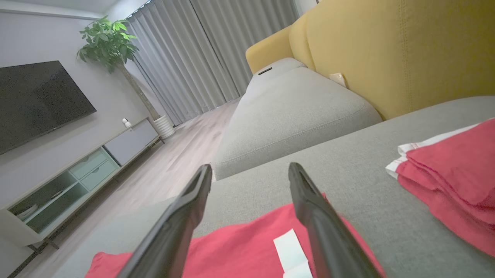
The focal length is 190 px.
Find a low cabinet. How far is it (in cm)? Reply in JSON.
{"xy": [77, 170], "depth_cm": 185.4}
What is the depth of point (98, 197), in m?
2.246
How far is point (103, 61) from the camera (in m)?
2.825
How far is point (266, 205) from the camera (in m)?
0.301
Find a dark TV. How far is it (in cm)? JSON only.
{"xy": [39, 100], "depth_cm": 190.5}
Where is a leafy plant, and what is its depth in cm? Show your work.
Location: (108, 43)
Edges: (81, 59), (128, 32)
Span in the image = sqrt((128 - 81)^2 + (59 - 32)^2) = 54 px
True span ≈ 80.3 cm
Distance from the camera = focal length * true span / span in the image = 190 * 80.3 / 54 = 282.5 cm
